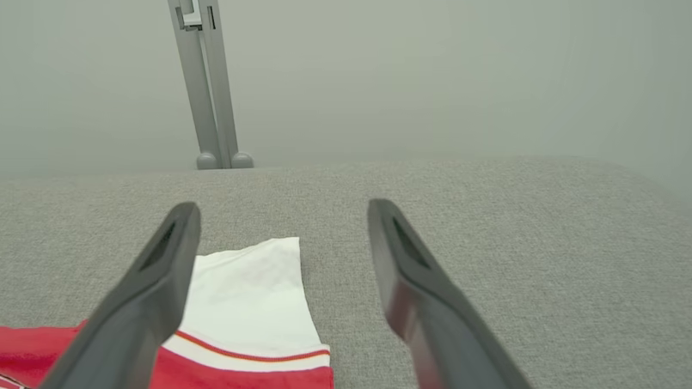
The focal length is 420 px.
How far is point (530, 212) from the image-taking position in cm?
41.3

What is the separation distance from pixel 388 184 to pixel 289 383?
0.251 m

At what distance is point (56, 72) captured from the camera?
66.2 centimetres

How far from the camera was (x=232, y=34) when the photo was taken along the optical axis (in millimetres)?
652

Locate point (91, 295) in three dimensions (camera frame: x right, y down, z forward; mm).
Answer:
(-193, 79, 299)

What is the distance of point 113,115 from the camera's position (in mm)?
716

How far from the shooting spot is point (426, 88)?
731mm

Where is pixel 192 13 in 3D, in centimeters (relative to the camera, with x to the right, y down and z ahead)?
(-24.2, -29.0, 63.5)

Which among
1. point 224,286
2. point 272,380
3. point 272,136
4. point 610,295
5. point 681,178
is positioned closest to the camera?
point 272,380

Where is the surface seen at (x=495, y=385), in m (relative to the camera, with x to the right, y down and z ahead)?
(0.022, 0.029, 0.069)

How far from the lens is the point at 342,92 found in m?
0.721

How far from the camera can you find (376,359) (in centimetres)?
27.3

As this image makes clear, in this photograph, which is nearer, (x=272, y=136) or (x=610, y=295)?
(x=610, y=295)

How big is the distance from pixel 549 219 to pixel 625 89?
49.0 cm

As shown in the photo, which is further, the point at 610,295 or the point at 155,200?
the point at 155,200

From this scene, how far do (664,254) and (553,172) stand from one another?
135 mm

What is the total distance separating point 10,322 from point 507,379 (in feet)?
1.124

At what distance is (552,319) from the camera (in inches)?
12.15

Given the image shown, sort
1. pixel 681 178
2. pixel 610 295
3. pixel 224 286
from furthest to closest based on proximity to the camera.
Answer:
pixel 681 178
pixel 610 295
pixel 224 286

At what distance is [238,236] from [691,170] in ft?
2.845

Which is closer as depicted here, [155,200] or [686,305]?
[686,305]

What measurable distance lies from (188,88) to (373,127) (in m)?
0.333

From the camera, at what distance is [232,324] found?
276 millimetres
